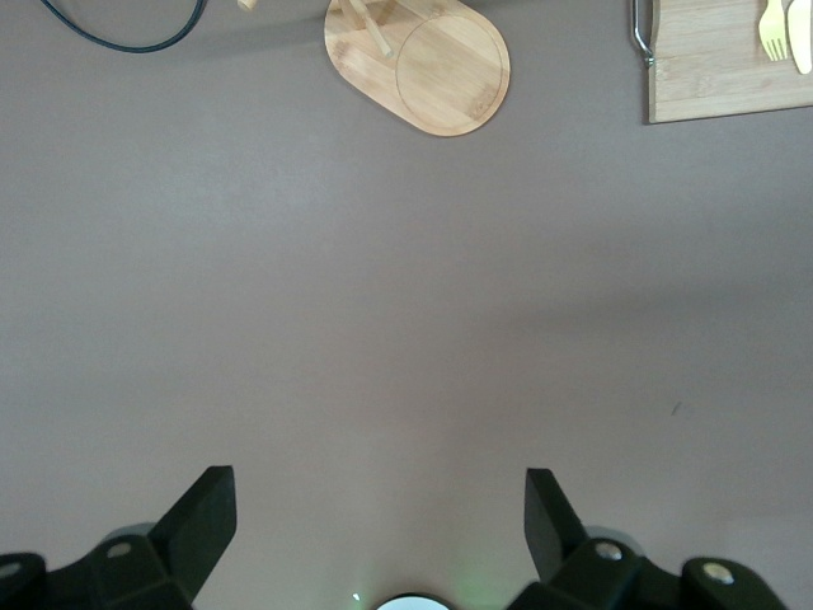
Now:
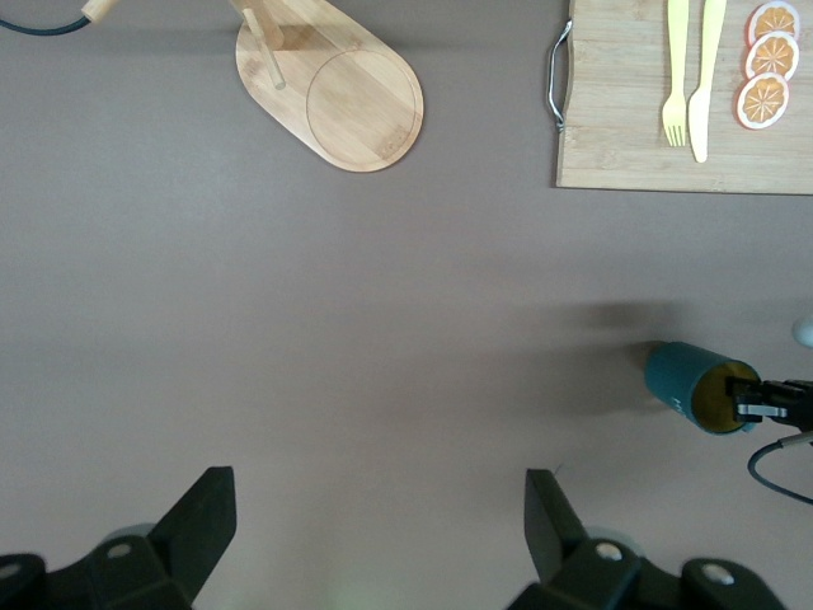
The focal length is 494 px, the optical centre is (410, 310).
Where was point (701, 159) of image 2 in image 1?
[805, 70]
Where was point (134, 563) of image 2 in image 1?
on the gripper
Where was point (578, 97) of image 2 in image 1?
[666, 27]
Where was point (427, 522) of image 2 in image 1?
hidden
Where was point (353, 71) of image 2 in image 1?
[438, 38]
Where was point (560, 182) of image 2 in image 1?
[654, 117]
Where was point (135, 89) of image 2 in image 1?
[234, 87]
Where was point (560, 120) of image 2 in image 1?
[649, 54]
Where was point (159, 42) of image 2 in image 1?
[252, 39]
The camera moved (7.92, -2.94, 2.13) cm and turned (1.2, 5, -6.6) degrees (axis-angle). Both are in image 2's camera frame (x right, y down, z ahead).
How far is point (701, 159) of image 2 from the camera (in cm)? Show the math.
Match in image 1: (805, 70)
Lens distortion: small
Corrected for the turn = (805, 70) rotated by (-1.2, -5, 6.6) degrees = (758, 138)
Shift in x = 758 - 701 = 57 px
Pixels from centre = 758 - 410 = 348 px
Depth = (focal length × move right - pixels from centre × move ahead) / shift = (494 × 7.92 - 348 × 2.13) / 57 = (3912.48 - 741.24) / 57 = 3171.24 / 57 = 55.6 cm
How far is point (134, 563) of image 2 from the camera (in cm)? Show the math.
Match in image 1: it moves with the camera, so can't triangulate
Depth by eye ≈ 10.2 cm
